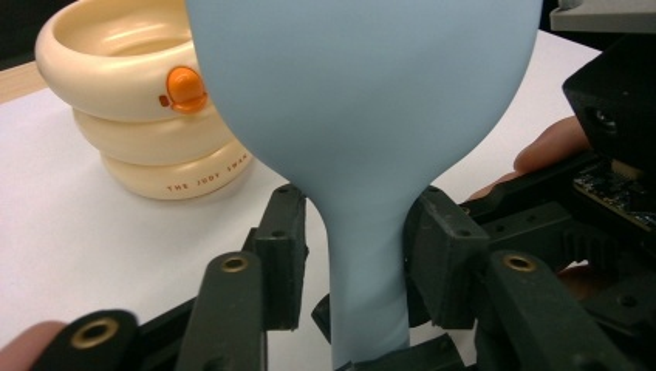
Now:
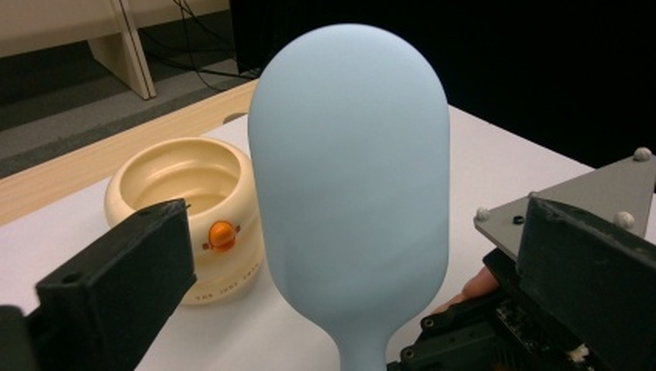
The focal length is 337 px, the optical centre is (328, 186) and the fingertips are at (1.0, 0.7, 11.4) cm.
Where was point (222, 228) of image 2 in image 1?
[184, 75]
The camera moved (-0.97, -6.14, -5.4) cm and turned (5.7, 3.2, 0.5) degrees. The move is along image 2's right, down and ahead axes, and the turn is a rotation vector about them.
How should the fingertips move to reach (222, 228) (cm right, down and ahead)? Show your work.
Match in image 1: (184, 75)
Lens distortion: small
Corrected for the turn = (184, 75) rotated by (-5.7, -3.2, -0.5) degrees = (165, 110)
Shift in y = 110 - 228 = -118 px
Pixels from centre = 110 - 186 = -76 px
Depth = (focal length × move down - pixels from centre × move ahead) / shift = (337 × (-6.14) - (-76) × (-5.4)) / (-118) = (-2069.18 - 410.4) / (-118) = -2479.58 / (-118) = 21.0 cm
Right of the camera = (x - centre x) × depth / focal length = (222 - 328) × 21.0 / 337 = -6.6 cm
Down from the camera = (y - centre y) × depth / focal length = (228 - 186) × 21.0 / 337 = 2.6 cm
Offset = (right, down, depth) - fingertips = (-6.6, 2.6, 21.0) - (1.0, 0.7, 11.4) = (-7.6, 1.9, 9.6) cm
Between the fingers? no
